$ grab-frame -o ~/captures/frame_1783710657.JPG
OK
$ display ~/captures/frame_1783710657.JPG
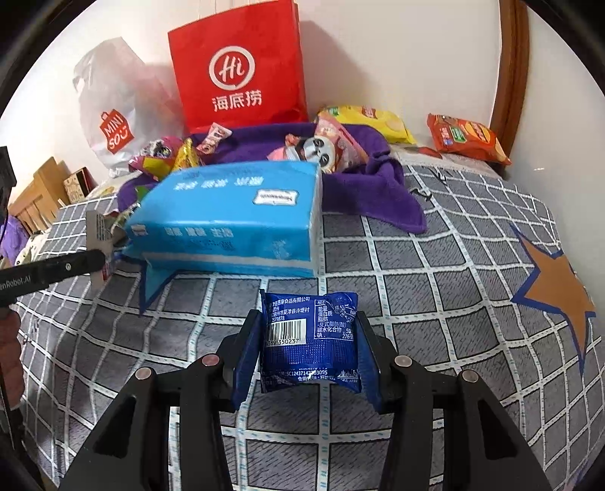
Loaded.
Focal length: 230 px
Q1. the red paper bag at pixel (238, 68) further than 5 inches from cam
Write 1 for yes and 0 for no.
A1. 1

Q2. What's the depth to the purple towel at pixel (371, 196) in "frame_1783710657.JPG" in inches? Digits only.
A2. 8.0

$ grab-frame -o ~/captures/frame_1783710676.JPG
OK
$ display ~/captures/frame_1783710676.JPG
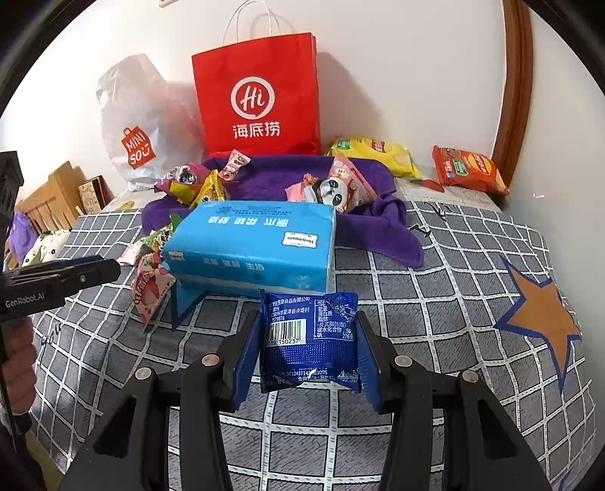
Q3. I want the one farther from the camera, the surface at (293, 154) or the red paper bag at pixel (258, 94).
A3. surface at (293, 154)

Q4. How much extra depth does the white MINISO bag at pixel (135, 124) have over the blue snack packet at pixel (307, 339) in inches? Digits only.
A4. 8.6

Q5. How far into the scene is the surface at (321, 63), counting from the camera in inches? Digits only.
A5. 14.1

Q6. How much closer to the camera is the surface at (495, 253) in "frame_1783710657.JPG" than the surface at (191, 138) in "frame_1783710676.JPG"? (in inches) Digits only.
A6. 9.1

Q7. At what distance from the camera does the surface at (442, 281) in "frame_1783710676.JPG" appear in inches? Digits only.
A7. 8.4

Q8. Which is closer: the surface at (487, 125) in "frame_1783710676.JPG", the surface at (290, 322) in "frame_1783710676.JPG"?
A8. surface at (290, 322) in "frame_1783710676.JPG"

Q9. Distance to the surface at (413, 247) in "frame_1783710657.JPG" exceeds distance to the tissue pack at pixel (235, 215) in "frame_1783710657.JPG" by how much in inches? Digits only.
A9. 1.9

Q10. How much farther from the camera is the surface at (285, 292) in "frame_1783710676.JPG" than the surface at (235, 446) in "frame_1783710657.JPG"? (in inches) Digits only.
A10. 4.2

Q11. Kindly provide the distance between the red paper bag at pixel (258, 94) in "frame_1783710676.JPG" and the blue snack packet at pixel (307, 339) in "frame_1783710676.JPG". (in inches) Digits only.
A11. 16.1

